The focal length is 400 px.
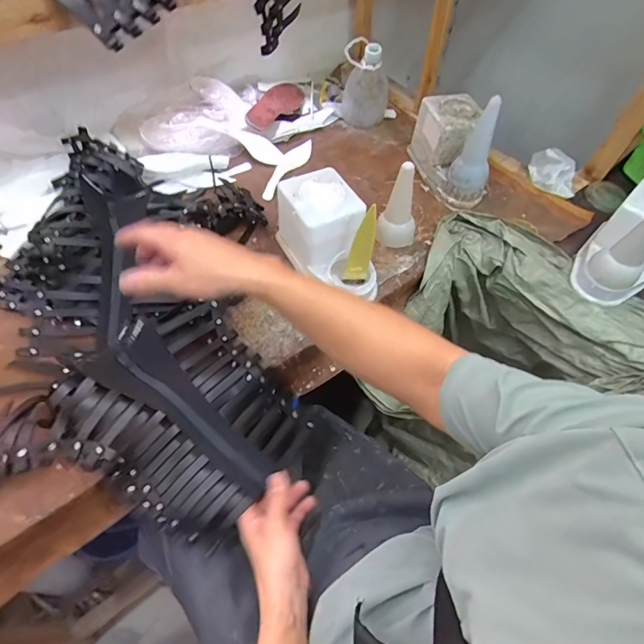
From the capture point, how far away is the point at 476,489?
30.2cm

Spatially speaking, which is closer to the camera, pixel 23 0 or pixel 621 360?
pixel 23 0

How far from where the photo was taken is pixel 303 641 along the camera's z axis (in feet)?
1.25

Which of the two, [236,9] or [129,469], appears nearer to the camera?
[129,469]

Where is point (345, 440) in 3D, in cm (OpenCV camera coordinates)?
(4.0, 19.6, 65.8)

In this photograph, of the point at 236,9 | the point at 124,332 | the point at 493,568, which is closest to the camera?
the point at 493,568

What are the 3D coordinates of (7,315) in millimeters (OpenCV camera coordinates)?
(-458, -9, 581)

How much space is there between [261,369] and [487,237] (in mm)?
450

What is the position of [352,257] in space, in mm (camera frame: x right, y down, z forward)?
(45, -93, 581)

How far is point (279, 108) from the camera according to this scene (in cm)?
87.5

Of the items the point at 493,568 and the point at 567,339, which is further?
the point at 567,339

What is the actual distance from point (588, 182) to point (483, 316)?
0.34 meters

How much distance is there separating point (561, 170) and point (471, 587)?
2.520ft

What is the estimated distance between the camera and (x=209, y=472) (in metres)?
0.49

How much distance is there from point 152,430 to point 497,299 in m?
0.60

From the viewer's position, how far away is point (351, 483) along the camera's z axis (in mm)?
605

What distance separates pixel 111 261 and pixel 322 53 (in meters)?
0.79

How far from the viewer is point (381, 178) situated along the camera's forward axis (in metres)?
0.79

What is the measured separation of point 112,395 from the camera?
1.577 feet

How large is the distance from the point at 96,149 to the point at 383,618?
2.599 feet

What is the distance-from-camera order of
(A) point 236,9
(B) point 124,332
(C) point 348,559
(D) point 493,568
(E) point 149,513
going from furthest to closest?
(A) point 236,9 > (B) point 124,332 > (E) point 149,513 > (C) point 348,559 > (D) point 493,568

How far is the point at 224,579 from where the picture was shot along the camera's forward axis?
0.48 metres

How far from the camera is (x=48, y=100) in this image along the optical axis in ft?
2.27
